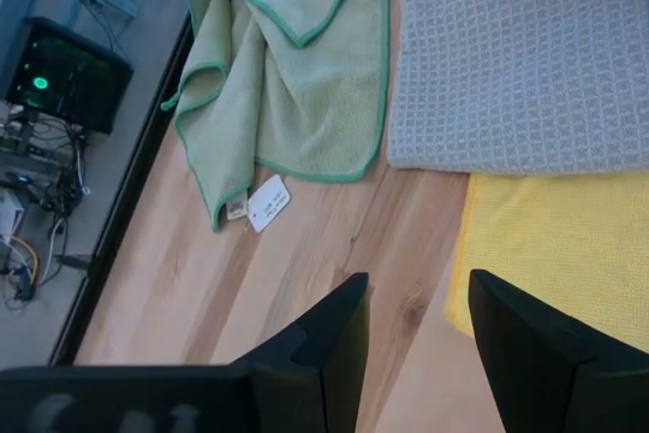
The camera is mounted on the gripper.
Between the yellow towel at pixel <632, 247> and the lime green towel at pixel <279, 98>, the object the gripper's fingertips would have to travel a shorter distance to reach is the yellow towel.
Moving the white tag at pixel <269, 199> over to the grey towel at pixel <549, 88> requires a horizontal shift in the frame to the right.
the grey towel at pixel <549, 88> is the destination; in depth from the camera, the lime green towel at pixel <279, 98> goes closer
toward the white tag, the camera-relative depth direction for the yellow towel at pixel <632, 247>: farther
